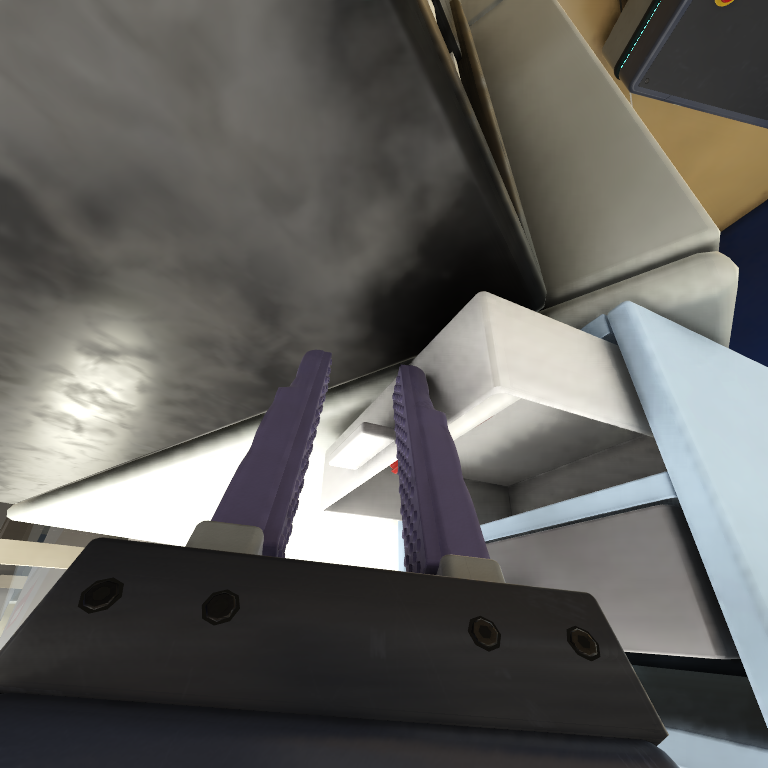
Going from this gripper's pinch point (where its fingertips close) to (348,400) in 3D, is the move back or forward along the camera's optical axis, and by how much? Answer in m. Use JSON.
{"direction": "forward", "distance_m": 0.094}

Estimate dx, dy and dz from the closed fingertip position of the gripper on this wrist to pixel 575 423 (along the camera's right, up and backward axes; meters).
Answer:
(0.130, -0.029, -0.071)

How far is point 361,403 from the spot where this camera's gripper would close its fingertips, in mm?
93

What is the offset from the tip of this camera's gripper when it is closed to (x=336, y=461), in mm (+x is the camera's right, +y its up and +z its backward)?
(-17, -46, -38)

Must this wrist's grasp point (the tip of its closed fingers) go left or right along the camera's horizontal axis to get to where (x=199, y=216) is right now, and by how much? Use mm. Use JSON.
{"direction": "left", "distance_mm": 63}

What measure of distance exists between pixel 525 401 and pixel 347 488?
115 millimetres

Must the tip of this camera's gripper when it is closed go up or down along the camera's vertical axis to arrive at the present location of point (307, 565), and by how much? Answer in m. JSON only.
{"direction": "down", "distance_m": 0.032}

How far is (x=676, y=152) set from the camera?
125.4 centimetres

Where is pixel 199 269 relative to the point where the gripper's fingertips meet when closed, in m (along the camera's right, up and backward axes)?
(-0.074, 0.048, -0.003)

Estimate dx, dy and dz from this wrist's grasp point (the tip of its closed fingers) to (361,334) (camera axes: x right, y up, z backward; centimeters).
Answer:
(-0.3, 2.3, -4.1)

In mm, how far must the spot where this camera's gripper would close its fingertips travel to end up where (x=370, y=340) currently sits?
50

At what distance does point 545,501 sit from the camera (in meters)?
0.311

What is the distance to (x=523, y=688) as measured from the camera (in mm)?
49

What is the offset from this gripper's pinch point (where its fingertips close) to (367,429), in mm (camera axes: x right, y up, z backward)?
(1, -25, -9)

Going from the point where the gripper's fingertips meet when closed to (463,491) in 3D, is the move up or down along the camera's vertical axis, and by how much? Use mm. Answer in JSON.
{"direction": "down", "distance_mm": 31}

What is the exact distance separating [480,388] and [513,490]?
24.9 centimetres

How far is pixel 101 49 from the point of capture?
105 mm

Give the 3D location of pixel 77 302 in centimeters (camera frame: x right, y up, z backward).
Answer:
(-15.4, 4.1, -19.0)

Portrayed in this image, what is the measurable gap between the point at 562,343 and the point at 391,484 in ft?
0.616

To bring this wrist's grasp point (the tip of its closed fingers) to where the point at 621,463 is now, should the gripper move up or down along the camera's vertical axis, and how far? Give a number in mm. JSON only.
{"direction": "down", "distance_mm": 59}
